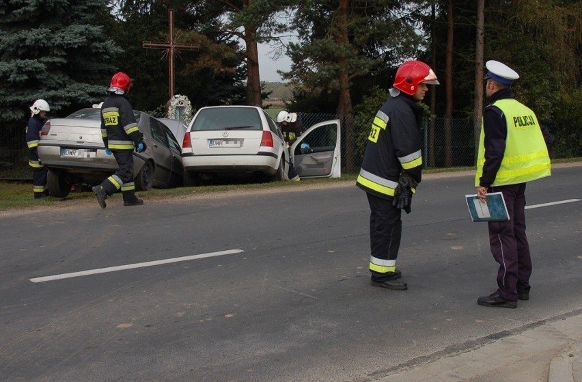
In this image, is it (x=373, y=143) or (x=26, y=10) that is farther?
(x=26, y=10)

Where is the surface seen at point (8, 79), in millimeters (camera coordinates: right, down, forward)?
(-7194, -2836, 18250)

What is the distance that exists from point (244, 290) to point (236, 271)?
0.66 m

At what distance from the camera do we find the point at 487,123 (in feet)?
18.0

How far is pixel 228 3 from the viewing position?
27.7m

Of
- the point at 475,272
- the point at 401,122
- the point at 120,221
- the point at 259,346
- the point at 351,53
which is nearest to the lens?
the point at 259,346

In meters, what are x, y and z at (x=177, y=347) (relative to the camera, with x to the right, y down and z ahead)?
(-0.75, 1.04, 4.77)

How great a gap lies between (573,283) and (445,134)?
2008 cm

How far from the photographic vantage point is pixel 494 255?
564 centimetres

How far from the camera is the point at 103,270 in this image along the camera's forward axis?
6746 mm

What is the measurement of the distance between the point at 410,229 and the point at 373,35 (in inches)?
662

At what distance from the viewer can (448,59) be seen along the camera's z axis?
30.2 metres

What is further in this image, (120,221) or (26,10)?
(26,10)

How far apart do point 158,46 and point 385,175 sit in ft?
65.2

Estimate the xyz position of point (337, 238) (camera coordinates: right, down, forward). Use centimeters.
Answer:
(55, 56, 840)

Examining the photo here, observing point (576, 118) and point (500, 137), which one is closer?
point (500, 137)

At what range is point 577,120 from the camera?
28.2m

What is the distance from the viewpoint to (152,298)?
5.87m

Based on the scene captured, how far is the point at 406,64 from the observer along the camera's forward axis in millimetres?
5898

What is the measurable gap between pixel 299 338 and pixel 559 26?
82.3ft

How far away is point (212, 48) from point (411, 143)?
21.4 meters

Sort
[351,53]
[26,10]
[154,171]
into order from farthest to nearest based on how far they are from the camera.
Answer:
[351,53], [26,10], [154,171]

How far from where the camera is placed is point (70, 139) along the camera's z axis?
11438 millimetres
